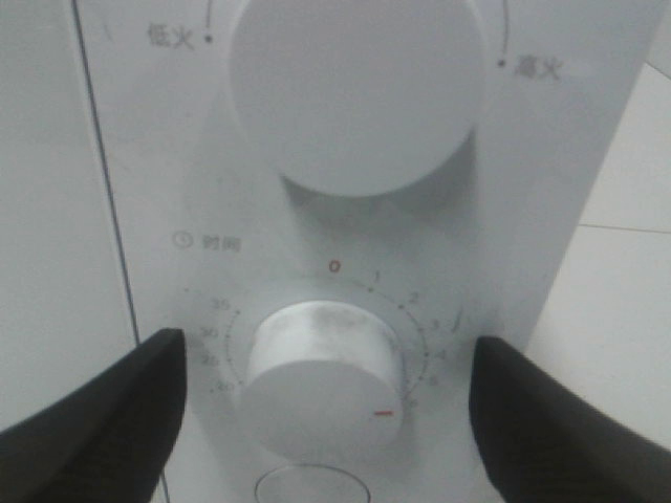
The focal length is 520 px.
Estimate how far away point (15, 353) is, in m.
0.129
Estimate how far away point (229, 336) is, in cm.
12.2
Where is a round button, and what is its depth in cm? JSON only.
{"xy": [358, 94], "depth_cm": 7.4}
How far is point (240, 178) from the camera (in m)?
0.099
